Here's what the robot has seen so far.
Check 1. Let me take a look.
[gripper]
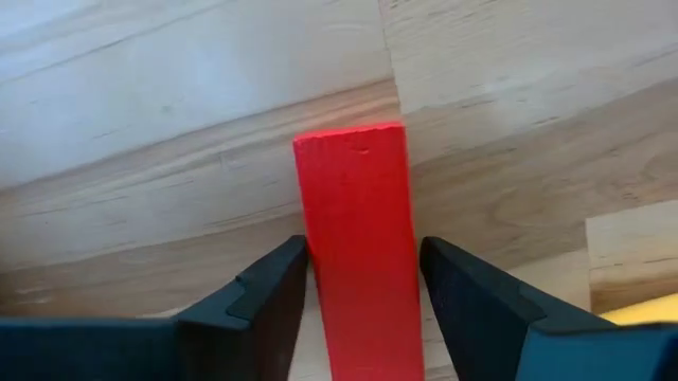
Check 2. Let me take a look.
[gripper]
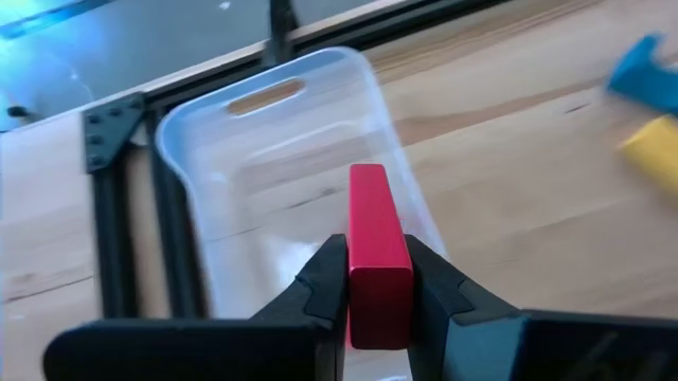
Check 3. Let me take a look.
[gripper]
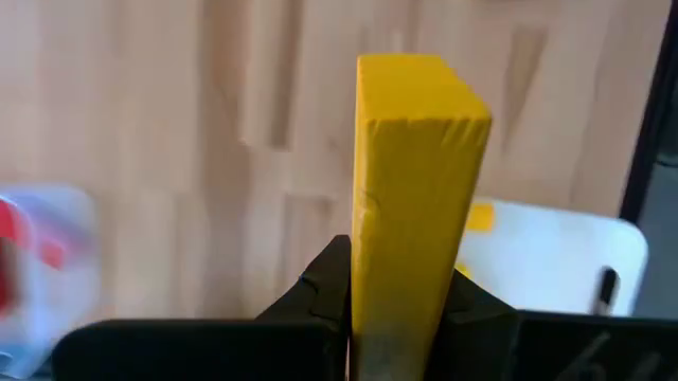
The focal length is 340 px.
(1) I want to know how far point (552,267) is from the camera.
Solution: 320mm
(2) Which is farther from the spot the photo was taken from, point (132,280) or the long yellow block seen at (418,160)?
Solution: point (132,280)
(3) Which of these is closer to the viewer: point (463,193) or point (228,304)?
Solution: point (463,193)
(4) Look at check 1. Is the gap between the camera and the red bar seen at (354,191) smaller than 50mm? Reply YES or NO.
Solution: NO
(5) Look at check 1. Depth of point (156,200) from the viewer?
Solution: 105mm
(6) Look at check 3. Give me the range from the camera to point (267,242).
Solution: 322mm
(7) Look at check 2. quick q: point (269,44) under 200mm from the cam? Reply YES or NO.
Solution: NO
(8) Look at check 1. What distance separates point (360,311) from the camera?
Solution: 98mm
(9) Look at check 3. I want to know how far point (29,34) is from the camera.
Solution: 286mm
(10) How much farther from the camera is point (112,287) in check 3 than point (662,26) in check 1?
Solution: 240mm
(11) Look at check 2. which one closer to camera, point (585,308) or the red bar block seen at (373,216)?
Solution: the red bar block seen at (373,216)
